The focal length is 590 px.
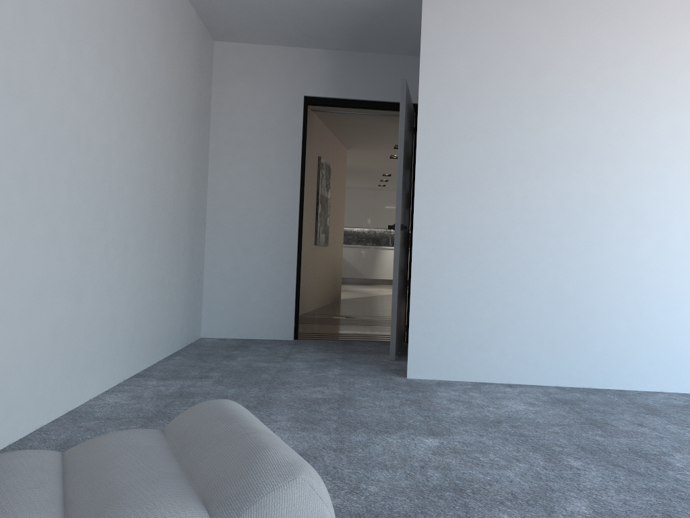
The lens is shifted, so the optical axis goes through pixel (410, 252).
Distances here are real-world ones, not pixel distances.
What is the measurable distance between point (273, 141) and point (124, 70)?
6.47 feet

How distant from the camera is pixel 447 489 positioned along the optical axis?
192 centimetres

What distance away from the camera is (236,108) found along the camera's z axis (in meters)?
5.02

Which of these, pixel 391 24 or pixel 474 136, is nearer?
pixel 474 136

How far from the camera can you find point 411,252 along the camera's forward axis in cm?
519

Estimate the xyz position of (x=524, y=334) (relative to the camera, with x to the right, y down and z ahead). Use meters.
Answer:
(0.70, 0.50, 3.63)

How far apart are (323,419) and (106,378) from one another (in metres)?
1.21

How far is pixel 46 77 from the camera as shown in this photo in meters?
2.32

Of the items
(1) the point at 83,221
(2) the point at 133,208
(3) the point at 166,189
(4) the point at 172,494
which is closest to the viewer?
(4) the point at 172,494

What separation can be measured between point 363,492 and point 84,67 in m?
2.19

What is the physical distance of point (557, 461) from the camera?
2239 mm

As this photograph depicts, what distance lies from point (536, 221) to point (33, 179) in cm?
260

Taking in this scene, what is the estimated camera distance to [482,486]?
6.43 ft

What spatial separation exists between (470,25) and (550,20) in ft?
1.60

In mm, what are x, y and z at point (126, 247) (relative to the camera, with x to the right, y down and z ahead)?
(-1544, -32, 3225)

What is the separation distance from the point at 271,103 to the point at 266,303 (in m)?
1.70

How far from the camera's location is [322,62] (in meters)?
5.09

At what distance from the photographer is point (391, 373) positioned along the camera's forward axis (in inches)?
150

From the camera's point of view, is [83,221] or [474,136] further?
[474,136]

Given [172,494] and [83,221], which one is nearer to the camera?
[172,494]

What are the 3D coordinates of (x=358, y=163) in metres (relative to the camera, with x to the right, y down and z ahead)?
(-0.99, -1.71, 11.34)

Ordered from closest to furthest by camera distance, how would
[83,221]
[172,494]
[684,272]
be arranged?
1. [172,494]
2. [83,221]
3. [684,272]

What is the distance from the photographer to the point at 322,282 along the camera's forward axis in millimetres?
8337
